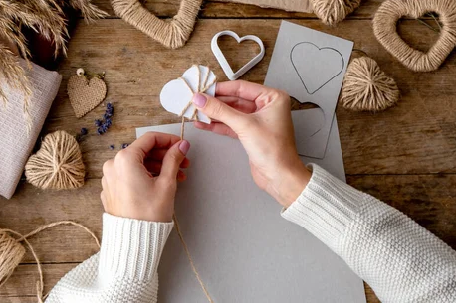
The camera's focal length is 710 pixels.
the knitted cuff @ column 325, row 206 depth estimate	0.793 meters.
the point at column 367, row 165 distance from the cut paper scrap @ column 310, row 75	0.133 meters.
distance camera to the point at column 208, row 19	0.903 meters.
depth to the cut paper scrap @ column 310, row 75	0.890 meters.
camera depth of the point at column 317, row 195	0.793 meters.
